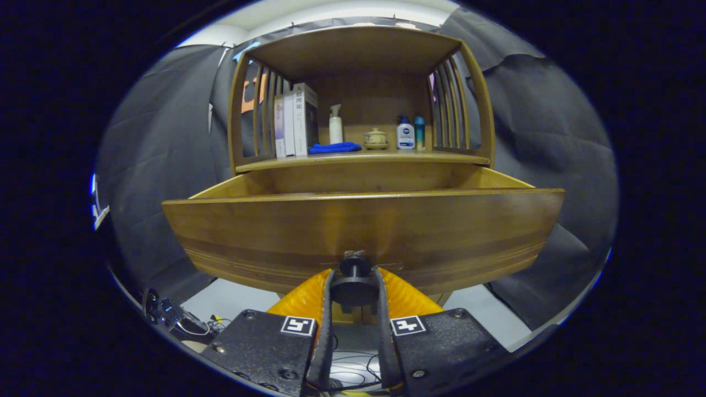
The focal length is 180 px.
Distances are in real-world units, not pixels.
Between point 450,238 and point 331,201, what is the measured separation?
0.366ft

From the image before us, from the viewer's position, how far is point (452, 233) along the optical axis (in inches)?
5.53

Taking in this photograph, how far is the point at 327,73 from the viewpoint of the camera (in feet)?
1.62

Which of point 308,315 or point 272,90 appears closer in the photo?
point 308,315

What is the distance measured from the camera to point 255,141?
0.39 m

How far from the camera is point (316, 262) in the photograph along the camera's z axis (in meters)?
0.16

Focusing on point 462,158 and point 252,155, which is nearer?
point 462,158

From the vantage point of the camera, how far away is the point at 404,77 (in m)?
0.51

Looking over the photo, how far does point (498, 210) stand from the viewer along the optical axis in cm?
12.9

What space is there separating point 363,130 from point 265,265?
23.70 inches

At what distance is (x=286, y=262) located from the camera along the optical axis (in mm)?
159

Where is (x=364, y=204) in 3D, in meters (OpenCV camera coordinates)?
(0.005, 0.003, 0.136)

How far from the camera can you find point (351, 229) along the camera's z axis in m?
0.14

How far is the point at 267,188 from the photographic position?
394mm

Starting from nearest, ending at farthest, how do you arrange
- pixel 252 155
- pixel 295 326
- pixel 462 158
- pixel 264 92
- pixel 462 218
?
pixel 295 326 < pixel 462 218 < pixel 462 158 < pixel 264 92 < pixel 252 155

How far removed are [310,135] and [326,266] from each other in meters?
0.49

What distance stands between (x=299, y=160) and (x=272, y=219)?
0.657 ft

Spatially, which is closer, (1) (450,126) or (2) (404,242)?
(2) (404,242)

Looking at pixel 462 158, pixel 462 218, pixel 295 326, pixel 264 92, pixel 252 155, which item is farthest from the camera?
pixel 252 155

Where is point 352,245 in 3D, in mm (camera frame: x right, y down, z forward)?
(-5, 43, 149)

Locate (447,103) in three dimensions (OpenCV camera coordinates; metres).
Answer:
(0.275, -0.343, 0.411)

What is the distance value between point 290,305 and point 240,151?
1.265 feet

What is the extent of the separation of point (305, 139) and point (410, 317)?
1.717ft
